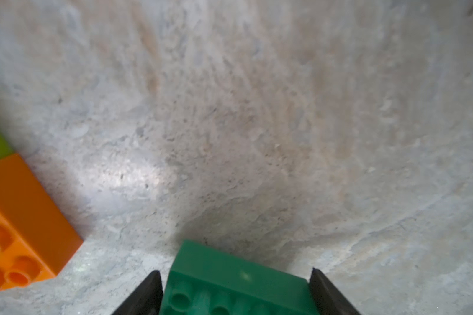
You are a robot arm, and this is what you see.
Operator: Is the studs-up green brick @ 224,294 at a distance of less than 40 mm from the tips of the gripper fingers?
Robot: Yes
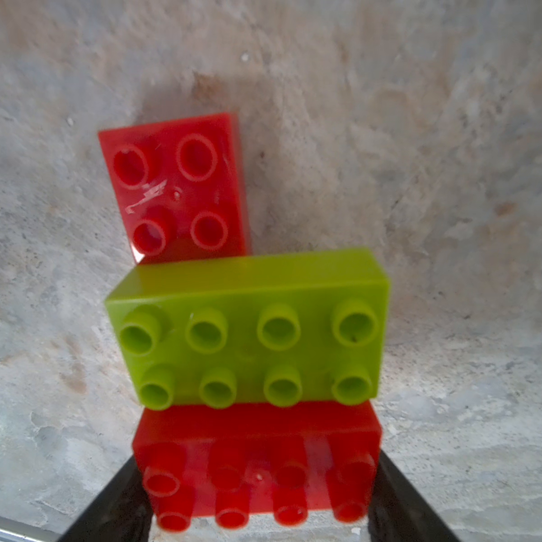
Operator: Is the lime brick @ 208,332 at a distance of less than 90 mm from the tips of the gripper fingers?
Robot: Yes
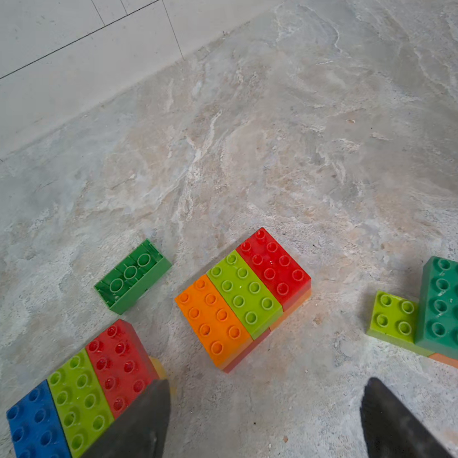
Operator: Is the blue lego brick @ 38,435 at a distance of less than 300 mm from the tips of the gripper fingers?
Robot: Yes
